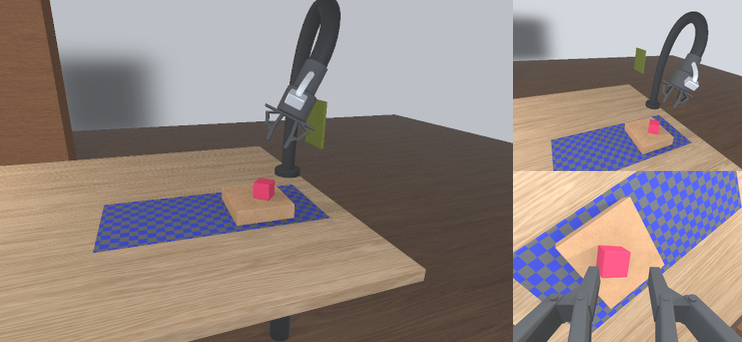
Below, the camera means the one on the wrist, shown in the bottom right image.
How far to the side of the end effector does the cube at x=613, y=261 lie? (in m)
Left by 0.019 m

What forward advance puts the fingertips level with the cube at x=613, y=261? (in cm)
About 9.8 cm

